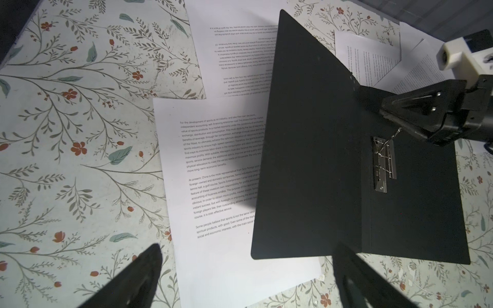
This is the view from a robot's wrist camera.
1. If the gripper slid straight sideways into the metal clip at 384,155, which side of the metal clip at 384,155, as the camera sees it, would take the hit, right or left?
Left.
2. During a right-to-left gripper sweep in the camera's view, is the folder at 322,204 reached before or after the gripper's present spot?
Before.
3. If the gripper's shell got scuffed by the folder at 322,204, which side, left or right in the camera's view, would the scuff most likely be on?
Right.
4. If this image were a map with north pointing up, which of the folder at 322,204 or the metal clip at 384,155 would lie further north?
The metal clip.
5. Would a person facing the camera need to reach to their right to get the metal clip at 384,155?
No.
